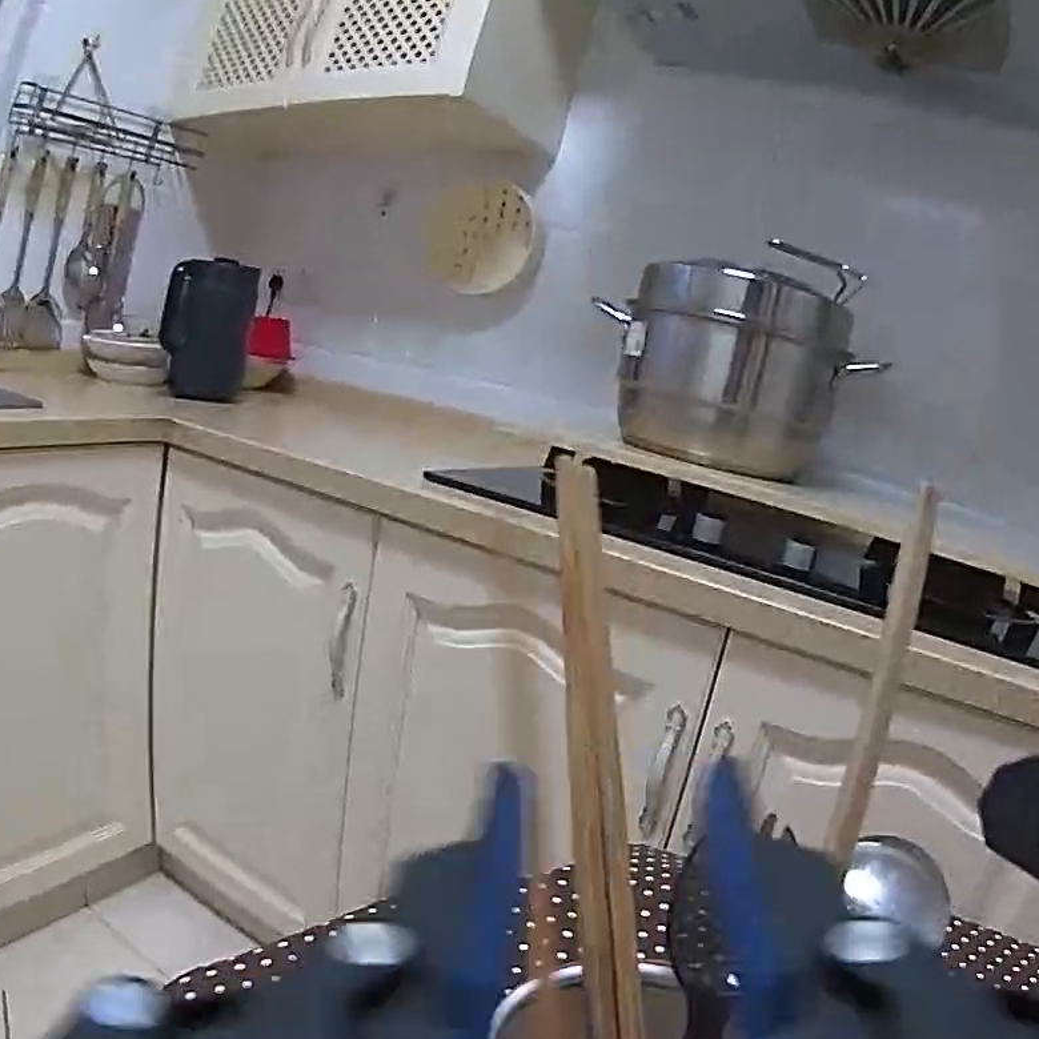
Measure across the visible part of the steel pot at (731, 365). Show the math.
Real size ≈ 28.4 cm
Opposite edges: (619, 392), (847, 345)
Size in the image = √((847 − 619)² + (392 − 345)²) = 233 px
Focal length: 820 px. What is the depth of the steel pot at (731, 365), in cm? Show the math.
Distance = focal length × real size ÷ size in the image = 820 × 28.4 ÷ 233 = 99.9 cm
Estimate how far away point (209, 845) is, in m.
1.10
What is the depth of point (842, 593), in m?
0.79
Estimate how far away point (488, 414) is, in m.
1.45
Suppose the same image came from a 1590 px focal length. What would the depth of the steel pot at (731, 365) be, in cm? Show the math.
Distance = focal length × real size ÷ size in the image = 1590 × 28.4 ÷ 233 = 193.8 cm
